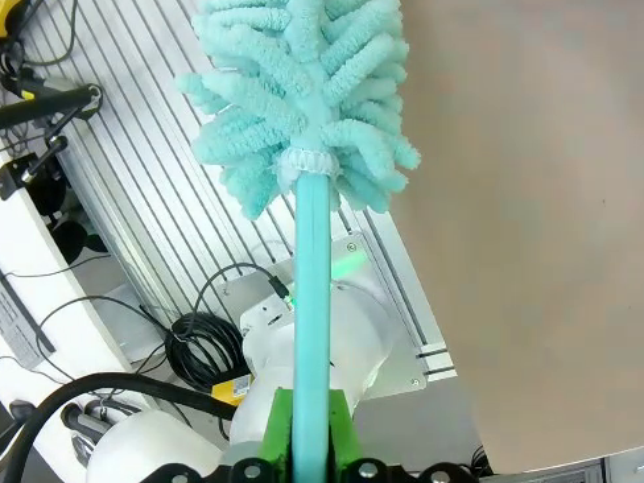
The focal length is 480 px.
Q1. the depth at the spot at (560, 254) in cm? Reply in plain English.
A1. Measured from the camera, the spot at (560, 254) is 36.6 cm away.

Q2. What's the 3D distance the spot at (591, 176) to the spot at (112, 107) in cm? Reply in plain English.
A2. The Euclidean distance from the spot at (591, 176) to the spot at (112, 107) measures 61.9 cm.

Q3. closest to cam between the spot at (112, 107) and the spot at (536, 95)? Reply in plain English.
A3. Comparing how far the spot at (112, 107) and the spot at (536, 95) are from the camera, the nearer is the spot at (536, 95).

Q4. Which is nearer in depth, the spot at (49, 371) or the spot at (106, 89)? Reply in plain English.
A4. Comparing the spot at (49, 371) and the spot at (106, 89), the smaller distance from the camera belongs to the spot at (106, 89).

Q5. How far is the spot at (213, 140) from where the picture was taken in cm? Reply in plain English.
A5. The camera's distance to the spot at (213, 140) comes out to 13.2 cm.

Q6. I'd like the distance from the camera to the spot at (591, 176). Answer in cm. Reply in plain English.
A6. Looking through the camera, the spot at (591, 176) is about 33.1 cm away.

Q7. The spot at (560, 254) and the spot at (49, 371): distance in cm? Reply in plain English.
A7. Going straight from the spot at (560, 254) to the spot at (49, 371) covers 95.3 cm.

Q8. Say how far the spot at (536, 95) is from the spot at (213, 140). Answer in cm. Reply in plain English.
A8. In the real scene, the spot at (536, 95) and the spot at (213, 140) are separated by 28.4 cm, point to point.

